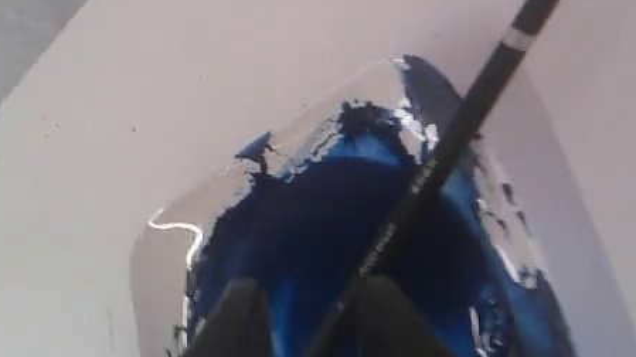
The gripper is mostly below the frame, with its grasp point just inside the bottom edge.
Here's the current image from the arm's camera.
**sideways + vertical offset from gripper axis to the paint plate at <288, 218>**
0.004 m left / 0.079 m down.

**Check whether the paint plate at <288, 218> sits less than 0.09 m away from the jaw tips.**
Nope.

